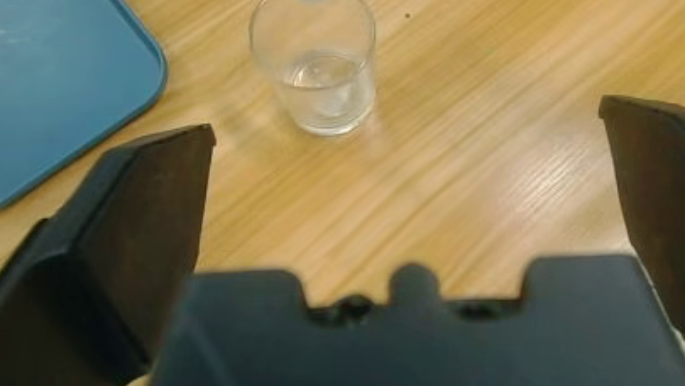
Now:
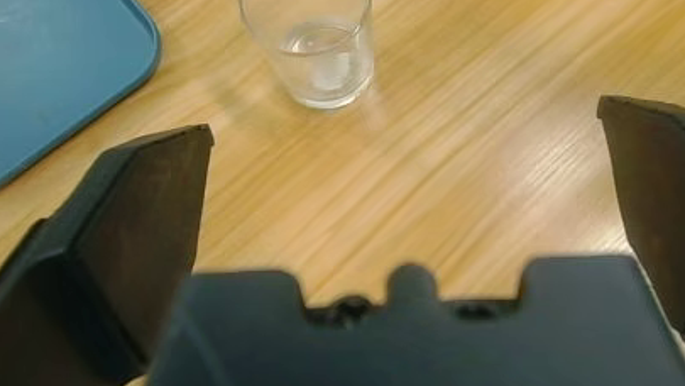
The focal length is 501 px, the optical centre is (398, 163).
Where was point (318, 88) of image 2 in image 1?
[321, 115]
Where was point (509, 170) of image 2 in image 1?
[502, 201]
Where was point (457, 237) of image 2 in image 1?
[451, 265]
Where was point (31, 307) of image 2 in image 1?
on the gripper
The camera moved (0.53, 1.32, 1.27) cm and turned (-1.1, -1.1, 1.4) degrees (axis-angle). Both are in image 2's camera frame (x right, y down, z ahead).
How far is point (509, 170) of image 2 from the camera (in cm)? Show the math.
Match in image 1: (502, 201)
Lens distortion: small
With the camera's turn undone = (502, 201) rotated by (1.1, 1.1, -1.4) degrees = (513, 189)
Shift in y = 189 - 170 = 19 px
Pixels from centre = 189 - 163 = 26 px
Depth = (focal length * move down - pixels from centre * move ahead) / shift = (501 * 1.32 - 26 * 1.27) / 19 = (661.32 - 33.02) / 19 = 628.3 / 19 = 33.1 cm
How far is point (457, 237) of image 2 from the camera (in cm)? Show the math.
Match in image 1: (451, 265)
Lens distortion: small
With the camera's turn undone = (451, 265) rotated by (1.1, 1.1, -1.4) degrees = (463, 254)
Shift in y = 254 - 237 = 17 px
Pixels from centre = 254 - 163 = 91 px
Depth = (focal length * move down - pixels from centre * move ahead) / shift = (501 * 1.32 - 91 * 1.27) / 17 = (661.32 - 115.57) / 17 = 545.75 / 17 = 32.1 cm
